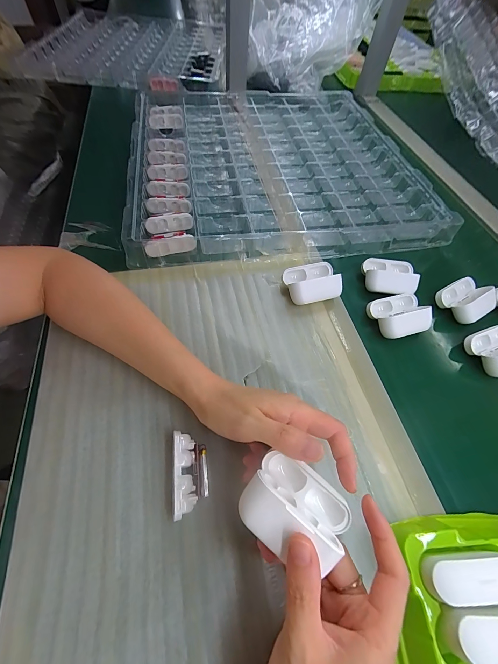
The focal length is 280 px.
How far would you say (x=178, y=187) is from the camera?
0.42 meters

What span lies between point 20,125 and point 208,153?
102.2cm

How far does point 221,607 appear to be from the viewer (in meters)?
0.18

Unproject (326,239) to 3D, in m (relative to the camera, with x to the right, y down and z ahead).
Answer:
(0.110, -0.131, 0.394)

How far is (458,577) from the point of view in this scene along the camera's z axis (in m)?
0.17

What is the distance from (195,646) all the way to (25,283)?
304mm

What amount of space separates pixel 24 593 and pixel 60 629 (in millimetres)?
36

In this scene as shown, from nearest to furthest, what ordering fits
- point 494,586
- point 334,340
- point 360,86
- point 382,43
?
point 494,586, point 334,340, point 382,43, point 360,86

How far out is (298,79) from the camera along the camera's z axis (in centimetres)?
65.5

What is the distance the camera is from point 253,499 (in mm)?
166

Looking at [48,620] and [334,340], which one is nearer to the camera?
[48,620]

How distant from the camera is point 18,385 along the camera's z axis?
3.333ft

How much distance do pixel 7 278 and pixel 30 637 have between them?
25.9cm

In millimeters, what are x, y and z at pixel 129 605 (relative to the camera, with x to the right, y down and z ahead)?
(-79, 182, 185)

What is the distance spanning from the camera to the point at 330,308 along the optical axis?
33.7 centimetres

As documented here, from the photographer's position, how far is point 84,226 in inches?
14.88

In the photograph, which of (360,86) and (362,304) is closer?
(362,304)

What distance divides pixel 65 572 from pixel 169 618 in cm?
7.9

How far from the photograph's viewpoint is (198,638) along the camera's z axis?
0.585ft

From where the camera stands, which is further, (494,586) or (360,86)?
(360,86)

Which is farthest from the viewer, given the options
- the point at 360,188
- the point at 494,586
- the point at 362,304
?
the point at 360,188

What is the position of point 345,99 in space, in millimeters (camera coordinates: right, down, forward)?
(215, -518, 621)

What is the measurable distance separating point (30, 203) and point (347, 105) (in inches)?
46.90
